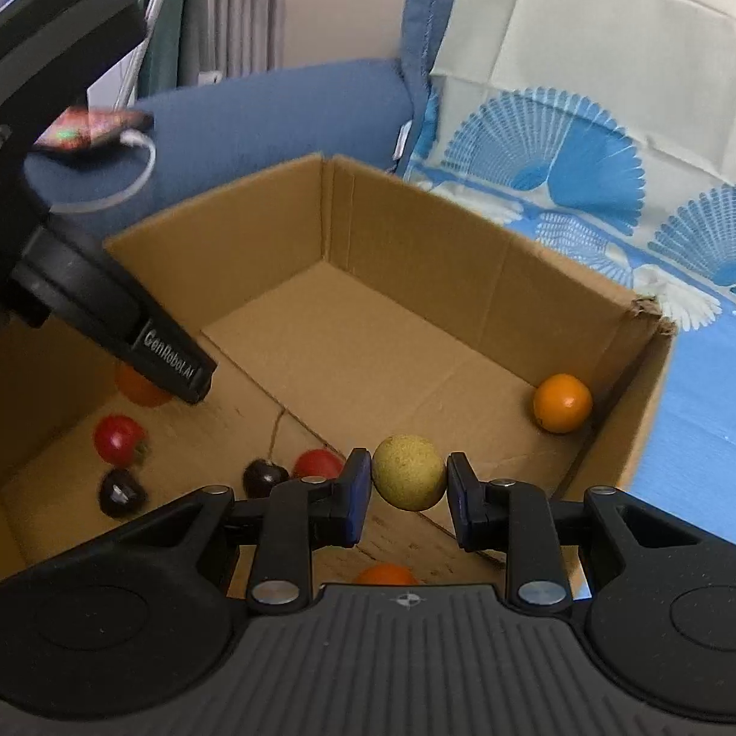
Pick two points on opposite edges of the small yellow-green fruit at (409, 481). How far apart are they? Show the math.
True size ≈ 2.4 cm
Endpoints: (409, 435), (409, 511)
Size in the image = 511 - 435 = 76 px
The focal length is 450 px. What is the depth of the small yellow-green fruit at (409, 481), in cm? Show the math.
Depth = focal length · true size / size in the image = 450 · 2.4 / 76 = 14.2 cm
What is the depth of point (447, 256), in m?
0.32
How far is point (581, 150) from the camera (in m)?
0.51
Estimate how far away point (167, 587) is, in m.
0.05
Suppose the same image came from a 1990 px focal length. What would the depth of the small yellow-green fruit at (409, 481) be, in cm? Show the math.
Depth = focal length · true size / size in the image = 1990 · 2.4 / 76 = 62.8 cm
